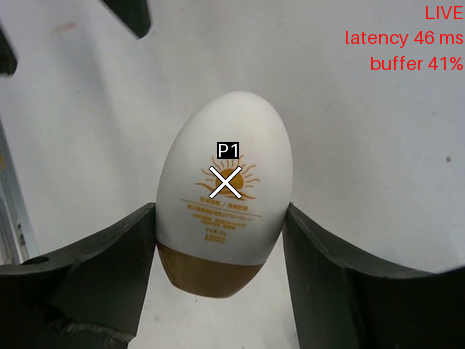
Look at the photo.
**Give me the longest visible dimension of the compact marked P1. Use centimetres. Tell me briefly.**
About 9.6 centimeters, I think.

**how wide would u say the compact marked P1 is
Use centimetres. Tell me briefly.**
That'd be about 6.0 centimeters.

